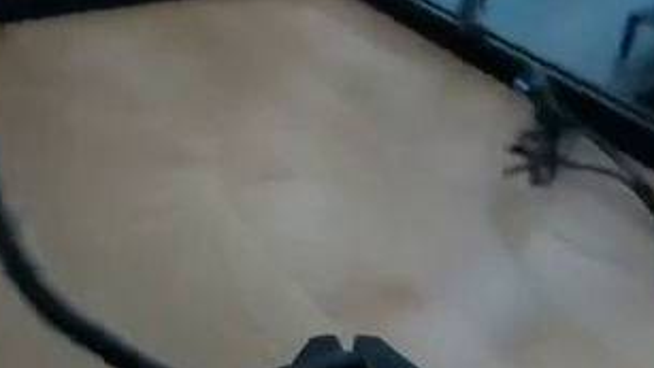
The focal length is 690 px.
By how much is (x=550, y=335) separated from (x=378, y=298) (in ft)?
0.216

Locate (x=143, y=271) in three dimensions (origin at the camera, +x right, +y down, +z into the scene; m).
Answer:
(-0.073, 0.035, 0.270)

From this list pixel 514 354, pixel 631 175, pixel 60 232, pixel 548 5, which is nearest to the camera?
pixel 514 354

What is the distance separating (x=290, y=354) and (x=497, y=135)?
0.202 m

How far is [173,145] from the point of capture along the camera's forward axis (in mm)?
352

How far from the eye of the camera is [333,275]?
279 millimetres

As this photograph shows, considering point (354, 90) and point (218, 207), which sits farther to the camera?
point (354, 90)

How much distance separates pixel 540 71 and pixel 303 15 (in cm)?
20.9

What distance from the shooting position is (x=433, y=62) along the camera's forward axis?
18.23 inches

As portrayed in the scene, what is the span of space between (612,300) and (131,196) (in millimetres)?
210

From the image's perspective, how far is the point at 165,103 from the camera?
0.388 meters

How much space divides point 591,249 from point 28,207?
0.248 metres

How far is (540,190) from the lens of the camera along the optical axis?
0.347 meters

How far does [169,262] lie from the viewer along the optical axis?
27.6 centimetres

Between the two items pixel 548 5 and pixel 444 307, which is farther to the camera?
pixel 548 5

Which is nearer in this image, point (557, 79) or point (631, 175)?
point (631, 175)

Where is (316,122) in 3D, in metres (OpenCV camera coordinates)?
(-0.007, -0.033, 0.384)

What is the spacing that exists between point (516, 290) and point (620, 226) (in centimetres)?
7.7

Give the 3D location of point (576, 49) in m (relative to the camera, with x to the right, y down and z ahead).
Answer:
(0.916, -0.490, 2.675)

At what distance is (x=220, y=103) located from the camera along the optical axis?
393 millimetres

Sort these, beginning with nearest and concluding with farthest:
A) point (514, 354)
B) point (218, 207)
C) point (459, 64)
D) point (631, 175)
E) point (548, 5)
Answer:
1. point (514, 354)
2. point (218, 207)
3. point (631, 175)
4. point (459, 64)
5. point (548, 5)

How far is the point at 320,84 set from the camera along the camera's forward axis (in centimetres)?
42.5

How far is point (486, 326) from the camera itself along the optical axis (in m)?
0.262
